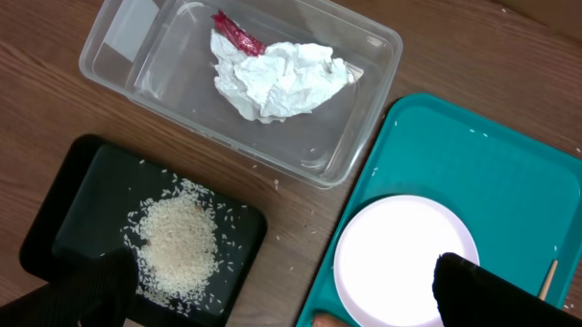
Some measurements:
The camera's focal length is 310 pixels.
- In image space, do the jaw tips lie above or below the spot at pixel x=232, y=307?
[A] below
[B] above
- B
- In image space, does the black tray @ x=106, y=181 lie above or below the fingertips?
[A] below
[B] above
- B
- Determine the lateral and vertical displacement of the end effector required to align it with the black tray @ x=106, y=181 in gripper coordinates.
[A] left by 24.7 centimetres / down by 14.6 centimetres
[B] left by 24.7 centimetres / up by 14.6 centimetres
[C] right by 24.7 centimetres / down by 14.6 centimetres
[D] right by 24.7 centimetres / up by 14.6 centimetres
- A
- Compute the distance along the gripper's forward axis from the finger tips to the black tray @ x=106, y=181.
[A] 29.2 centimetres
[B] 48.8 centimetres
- A
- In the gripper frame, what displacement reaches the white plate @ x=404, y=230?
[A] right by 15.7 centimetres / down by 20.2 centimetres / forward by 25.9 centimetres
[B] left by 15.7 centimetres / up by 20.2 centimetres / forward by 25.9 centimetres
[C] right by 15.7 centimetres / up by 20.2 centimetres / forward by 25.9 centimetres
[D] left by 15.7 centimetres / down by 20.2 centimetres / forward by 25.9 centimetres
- A
